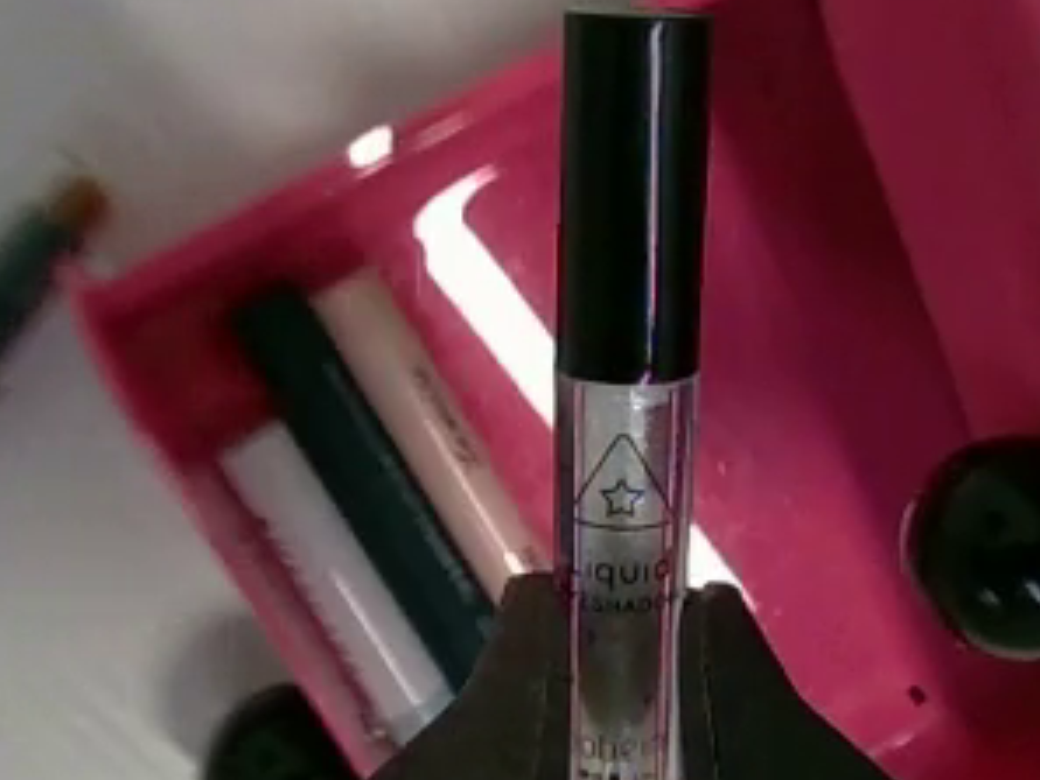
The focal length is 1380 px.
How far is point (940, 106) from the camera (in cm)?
17.7
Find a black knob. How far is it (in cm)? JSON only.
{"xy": [1017, 543], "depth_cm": 18.0}
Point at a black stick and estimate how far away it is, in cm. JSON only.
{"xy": [358, 477], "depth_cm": 22.7}
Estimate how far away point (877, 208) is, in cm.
25.7
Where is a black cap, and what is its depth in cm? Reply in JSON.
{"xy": [632, 201], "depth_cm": 11.9}
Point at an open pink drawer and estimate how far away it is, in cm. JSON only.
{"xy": [814, 341], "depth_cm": 26.2}
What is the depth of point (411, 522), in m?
0.23
